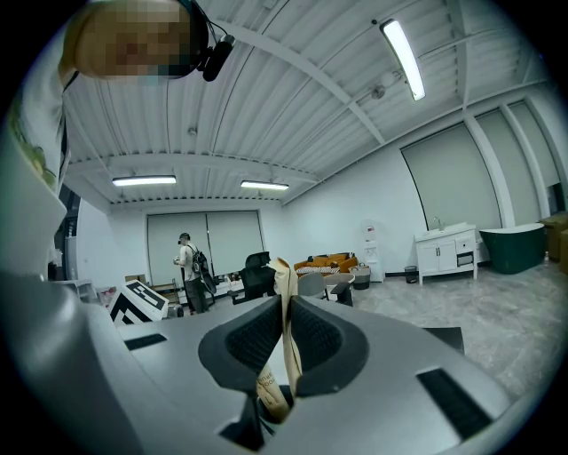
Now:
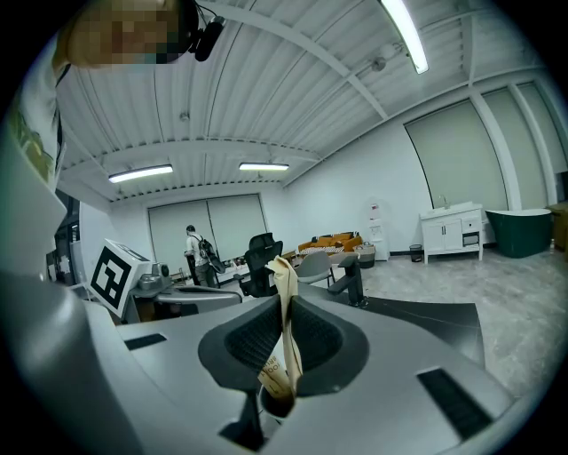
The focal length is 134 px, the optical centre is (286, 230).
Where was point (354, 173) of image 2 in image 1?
[351, 196]
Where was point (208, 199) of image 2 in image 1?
[207, 212]
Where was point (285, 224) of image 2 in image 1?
[282, 243]
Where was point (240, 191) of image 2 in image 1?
[239, 207]
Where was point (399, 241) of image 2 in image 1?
[394, 262]
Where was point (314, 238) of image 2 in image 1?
[310, 257]
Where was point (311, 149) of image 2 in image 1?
[310, 171]
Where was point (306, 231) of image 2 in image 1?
[302, 251]
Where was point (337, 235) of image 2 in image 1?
[333, 255]
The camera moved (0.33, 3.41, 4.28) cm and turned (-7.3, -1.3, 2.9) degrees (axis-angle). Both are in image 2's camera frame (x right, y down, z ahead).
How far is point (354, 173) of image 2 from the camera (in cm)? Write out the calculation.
Same point in image 1: (351, 196)
Lens distortion: too large to triangulate
Depth by eye ~ 316.5 cm
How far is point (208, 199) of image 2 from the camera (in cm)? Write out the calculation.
Same point in image 1: (207, 212)
Lens distortion: too large to triangulate
Depth by eye ~ 403.7 cm
